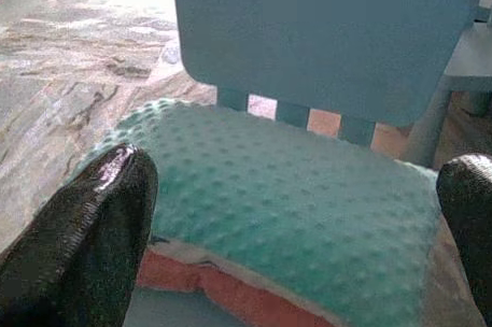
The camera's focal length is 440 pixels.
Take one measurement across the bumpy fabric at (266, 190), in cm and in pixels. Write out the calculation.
Physical size ≈ 41.6 cm
Endpoints: (126, 118), (424, 271)
Size in the image = √((424 - 126)² + (271 - 118)²) = 335 px
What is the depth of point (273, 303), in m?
0.483
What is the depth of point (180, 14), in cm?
62.0
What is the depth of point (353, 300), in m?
0.419
